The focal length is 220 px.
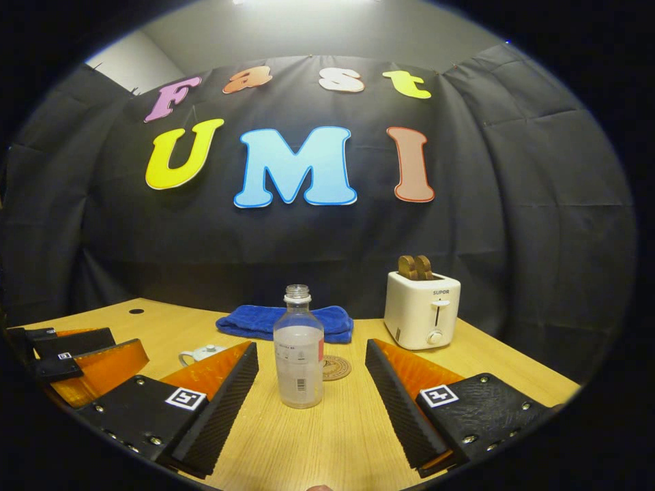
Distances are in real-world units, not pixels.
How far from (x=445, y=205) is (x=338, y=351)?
56.6 cm

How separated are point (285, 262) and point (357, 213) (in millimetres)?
249

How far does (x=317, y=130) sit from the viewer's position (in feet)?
1.981

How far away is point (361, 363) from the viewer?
13.13 inches

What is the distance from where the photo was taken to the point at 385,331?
1.579 feet

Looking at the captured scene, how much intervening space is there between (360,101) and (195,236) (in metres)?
0.779

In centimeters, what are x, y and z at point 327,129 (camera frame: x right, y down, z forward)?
(0.7, -42.1, 60.6)

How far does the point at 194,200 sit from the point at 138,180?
326mm

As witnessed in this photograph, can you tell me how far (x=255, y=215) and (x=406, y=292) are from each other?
17.56 inches

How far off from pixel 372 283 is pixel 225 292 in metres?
0.428

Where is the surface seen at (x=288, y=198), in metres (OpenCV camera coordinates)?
(-0.107, -0.150, 0.581)

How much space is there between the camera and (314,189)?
1.924 feet

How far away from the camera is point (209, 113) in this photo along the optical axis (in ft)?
1.952

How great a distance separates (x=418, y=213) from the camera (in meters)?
0.603

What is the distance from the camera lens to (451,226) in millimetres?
603

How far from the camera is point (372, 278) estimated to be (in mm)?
588

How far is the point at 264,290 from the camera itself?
58.0cm

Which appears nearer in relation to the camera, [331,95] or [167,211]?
[167,211]

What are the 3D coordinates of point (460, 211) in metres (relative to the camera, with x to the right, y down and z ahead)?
(0.430, -0.125, 0.599)
